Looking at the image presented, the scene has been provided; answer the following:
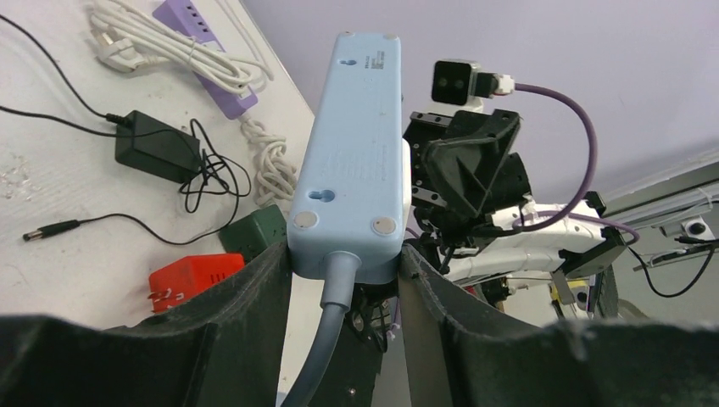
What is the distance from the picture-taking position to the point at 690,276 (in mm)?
709

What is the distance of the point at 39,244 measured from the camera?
0.872ft

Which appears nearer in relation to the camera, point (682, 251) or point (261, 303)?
point (261, 303)

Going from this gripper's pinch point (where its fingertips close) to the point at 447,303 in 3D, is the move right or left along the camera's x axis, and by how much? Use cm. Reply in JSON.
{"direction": "right", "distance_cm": 2.6}

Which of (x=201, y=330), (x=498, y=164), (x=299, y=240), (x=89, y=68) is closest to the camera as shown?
(x=201, y=330)

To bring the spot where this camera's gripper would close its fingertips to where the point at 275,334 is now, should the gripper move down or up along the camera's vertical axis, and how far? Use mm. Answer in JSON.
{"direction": "down", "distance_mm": 23}

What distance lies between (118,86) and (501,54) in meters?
0.641

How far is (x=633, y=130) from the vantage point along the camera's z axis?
741mm

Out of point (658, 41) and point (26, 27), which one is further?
point (658, 41)

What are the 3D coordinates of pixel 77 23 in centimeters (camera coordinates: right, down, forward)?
(-27.8, -18.4, 36.0)

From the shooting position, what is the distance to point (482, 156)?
0.302 meters

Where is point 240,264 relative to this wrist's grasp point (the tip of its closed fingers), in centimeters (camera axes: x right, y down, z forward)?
(-10.5, 3.7, 19.6)

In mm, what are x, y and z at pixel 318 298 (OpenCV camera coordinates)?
(-56, 131, 529)

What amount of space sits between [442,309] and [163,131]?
36.6 centimetres

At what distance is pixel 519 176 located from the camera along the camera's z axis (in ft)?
1.233

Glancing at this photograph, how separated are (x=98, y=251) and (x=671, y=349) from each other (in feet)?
1.180

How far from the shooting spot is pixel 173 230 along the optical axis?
36.7 centimetres

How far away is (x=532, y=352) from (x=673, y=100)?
0.916 metres

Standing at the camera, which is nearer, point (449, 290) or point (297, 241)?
point (449, 290)

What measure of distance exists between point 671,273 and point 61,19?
1039 mm

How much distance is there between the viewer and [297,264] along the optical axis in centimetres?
13.3

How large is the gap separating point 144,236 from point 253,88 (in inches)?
13.32

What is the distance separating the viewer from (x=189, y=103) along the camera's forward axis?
454 millimetres

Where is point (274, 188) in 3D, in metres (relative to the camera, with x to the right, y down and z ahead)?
(-0.110, -0.026, 0.486)

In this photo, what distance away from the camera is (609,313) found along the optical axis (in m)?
0.781

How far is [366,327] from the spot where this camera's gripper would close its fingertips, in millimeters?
482

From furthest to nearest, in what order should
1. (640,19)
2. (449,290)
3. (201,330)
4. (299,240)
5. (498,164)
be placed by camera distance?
(640,19), (498,164), (299,240), (449,290), (201,330)
